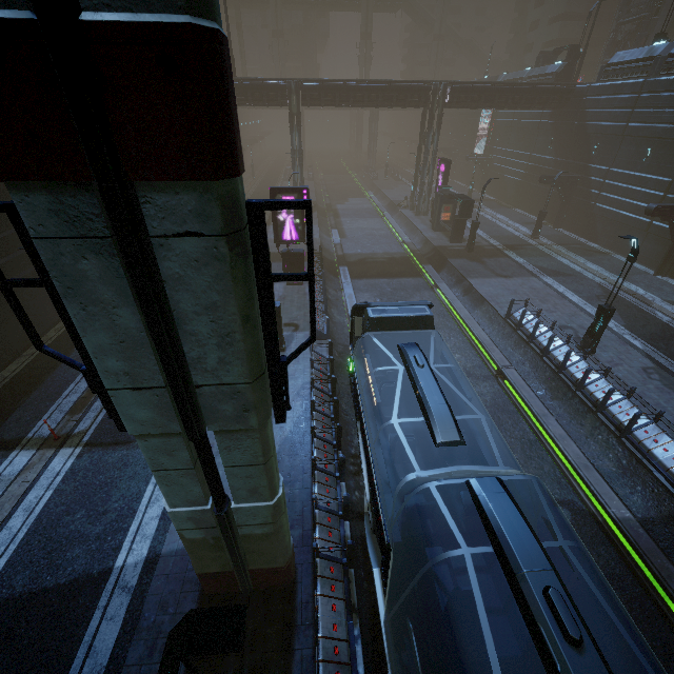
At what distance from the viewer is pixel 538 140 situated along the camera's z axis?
3747 centimetres

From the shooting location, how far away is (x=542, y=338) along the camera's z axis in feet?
54.7

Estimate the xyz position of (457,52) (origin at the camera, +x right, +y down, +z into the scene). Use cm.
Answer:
(2471, -5838, 6906)

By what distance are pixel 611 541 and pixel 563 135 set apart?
38221 mm

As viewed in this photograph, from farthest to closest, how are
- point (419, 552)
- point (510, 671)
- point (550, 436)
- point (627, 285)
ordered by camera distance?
point (627, 285) > point (550, 436) > point (419, 552) > point (510, 671)

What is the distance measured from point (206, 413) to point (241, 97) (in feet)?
115

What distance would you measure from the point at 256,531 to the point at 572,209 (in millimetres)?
39604

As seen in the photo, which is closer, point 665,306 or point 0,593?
point 0,593

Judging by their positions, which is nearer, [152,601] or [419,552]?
[419,552]

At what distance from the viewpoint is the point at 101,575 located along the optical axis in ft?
27.6

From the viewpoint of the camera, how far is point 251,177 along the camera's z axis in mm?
59469

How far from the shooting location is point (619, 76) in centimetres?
2788

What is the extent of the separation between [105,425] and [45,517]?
3.38 meters

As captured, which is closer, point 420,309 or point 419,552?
point 419,552

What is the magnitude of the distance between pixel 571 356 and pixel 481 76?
9201 cm

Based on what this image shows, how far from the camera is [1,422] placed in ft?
41.0

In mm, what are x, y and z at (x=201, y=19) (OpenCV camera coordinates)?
(-1058, -2482, 2635)

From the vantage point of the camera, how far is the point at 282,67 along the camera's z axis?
2562 inches

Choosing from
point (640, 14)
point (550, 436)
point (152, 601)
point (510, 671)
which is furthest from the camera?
point (640, 14)

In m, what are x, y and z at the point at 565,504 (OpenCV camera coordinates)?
(7.55, 5.56, 11.16)

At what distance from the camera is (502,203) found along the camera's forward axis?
4359 cm

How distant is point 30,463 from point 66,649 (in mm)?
6217

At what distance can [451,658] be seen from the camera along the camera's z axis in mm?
6133
